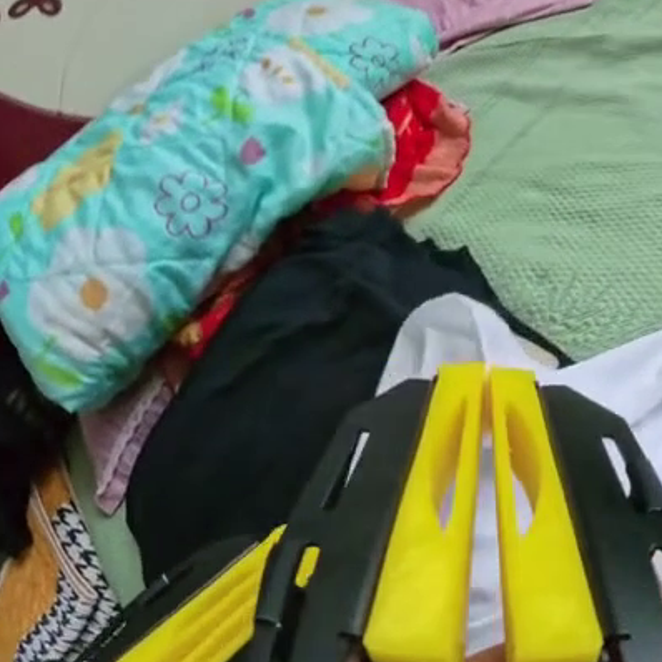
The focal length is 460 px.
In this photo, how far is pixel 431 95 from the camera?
1.982ft

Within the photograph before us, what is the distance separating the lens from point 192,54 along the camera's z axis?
1.841 feet

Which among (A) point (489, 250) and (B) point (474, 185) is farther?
(B) point (474, 185)

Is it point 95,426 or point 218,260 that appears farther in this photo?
point 95,426

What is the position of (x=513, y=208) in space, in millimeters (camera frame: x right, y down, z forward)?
(174, -126, 432)

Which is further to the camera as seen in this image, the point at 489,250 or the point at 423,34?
the point at 423,34

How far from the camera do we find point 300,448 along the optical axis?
12.55 inches

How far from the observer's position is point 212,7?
0.752 metres

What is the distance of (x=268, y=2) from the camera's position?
60.5 centimetres

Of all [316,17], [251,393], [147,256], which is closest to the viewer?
[251,393]

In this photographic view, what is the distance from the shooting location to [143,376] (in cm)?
56.5

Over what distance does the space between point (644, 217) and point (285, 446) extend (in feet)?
1.159

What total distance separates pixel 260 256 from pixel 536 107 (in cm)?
36.7

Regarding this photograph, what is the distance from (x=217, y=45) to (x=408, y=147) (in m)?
0.281

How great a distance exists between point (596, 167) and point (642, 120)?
0.286ft

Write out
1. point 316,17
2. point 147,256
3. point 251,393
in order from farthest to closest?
point 316,17, point 147,256, point 251,393

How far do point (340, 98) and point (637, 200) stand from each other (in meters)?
0.315

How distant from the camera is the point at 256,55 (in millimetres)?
497

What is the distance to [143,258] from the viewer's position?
1.486 feet

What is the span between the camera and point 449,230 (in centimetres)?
46.1

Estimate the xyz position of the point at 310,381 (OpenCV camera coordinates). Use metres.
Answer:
(-0.015, 0.035, 0.338)

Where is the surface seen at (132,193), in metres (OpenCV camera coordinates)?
(-0.205, -0.135, 0.458)

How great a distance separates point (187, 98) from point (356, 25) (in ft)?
0.719
